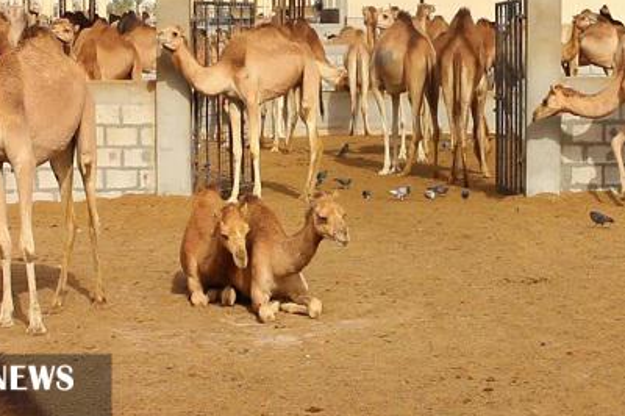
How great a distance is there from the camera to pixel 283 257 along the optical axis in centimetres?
998

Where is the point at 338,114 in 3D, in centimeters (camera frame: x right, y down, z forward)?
(40, -143, 2501)

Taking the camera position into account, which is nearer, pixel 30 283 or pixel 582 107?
pixel 30 283

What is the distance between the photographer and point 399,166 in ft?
64.5

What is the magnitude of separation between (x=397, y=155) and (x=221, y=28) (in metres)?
2.73

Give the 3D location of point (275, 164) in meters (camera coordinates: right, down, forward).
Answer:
(-0.45, -0.53, 20.15)

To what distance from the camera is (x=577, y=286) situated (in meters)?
11.2

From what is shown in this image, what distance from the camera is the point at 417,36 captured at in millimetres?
19144

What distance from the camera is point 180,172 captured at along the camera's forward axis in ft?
51.8

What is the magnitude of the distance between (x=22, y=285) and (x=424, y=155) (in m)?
10.1

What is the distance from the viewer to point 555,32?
16163 millimetres

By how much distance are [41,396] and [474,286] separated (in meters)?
4.28

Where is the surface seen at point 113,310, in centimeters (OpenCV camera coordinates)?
(-128, 66, 1050)

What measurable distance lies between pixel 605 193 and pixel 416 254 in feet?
12.6

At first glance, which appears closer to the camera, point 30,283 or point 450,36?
point 30,283

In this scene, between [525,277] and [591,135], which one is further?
[591,135]

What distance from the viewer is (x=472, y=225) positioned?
14278 millimetres

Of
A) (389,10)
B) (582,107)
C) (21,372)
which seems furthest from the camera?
(389,10)

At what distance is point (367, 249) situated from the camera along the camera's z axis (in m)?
13.0

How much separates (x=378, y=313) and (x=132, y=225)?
462 centimetres

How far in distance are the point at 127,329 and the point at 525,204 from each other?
257 inches

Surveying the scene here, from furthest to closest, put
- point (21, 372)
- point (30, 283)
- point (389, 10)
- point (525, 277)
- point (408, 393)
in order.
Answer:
point (389, 10) → point (525, 277) → point (30, 283) → point (408, 393) → point (21, 372)

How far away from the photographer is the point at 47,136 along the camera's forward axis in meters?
10.3
